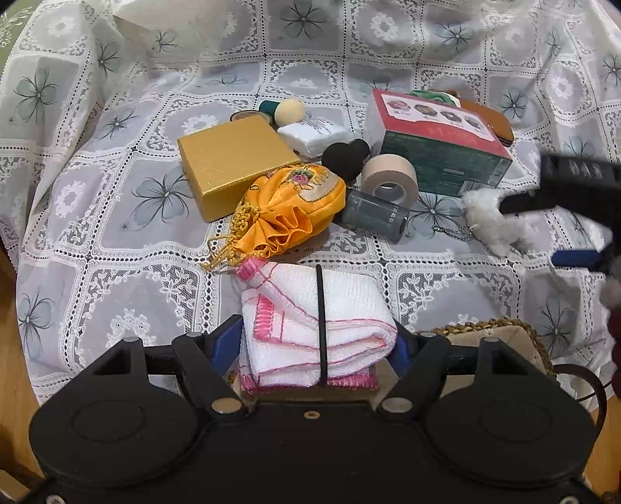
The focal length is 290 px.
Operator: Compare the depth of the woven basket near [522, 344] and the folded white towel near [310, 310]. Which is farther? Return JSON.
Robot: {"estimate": "woven basket"}
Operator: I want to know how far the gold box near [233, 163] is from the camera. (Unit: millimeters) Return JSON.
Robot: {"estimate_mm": 213}
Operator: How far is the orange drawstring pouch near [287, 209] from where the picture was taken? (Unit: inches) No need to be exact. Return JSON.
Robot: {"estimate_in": 7}
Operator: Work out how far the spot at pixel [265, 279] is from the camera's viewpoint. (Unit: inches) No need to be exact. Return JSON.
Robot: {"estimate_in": 5}
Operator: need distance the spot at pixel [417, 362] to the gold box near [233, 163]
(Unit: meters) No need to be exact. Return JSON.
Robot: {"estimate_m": 0.19}
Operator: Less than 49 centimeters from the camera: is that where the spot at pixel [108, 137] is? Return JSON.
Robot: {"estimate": true}
